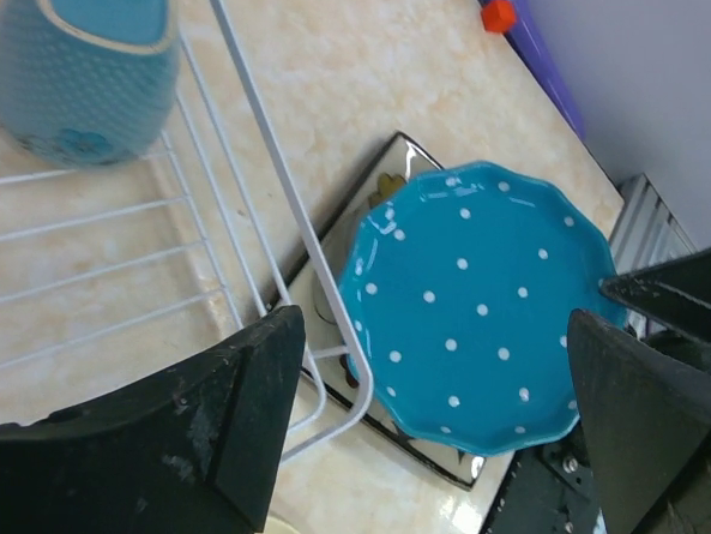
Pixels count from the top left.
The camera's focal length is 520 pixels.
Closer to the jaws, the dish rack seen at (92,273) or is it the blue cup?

blue cup

